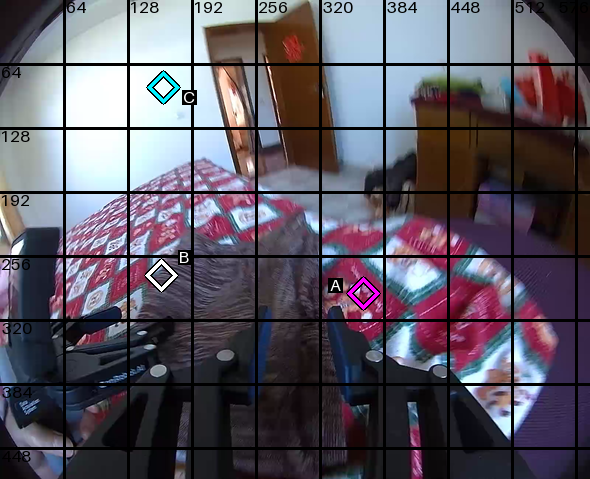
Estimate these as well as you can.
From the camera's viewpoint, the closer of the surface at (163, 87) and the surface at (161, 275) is the surface at (161, 275).
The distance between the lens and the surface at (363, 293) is 0.2 m.
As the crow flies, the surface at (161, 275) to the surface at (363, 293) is 0.2 m.
